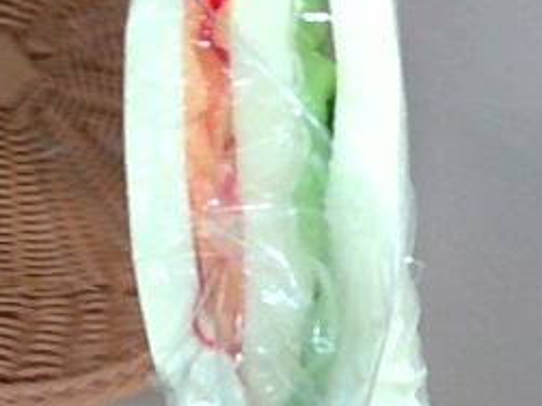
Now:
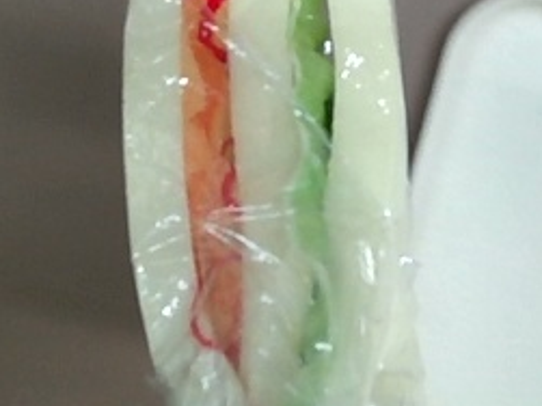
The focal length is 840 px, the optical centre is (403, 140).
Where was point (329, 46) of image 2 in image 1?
moved
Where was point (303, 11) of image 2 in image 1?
moved
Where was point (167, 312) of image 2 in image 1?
moved
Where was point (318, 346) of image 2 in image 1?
moved
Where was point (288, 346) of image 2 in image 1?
moved
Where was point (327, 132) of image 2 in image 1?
moved
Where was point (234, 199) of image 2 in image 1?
moved
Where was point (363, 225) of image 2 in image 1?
moved
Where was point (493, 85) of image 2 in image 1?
out of view
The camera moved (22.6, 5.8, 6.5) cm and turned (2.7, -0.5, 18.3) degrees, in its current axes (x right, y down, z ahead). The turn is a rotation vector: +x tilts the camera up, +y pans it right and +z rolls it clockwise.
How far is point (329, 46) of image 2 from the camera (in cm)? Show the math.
In image 1: it moved, so can't triangulate
Estimated depth ≈ 14.0 cm
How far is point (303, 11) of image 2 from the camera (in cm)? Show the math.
In image 1: it moved, so can't triangulate
Estimated depth ≈ 14.1 cm
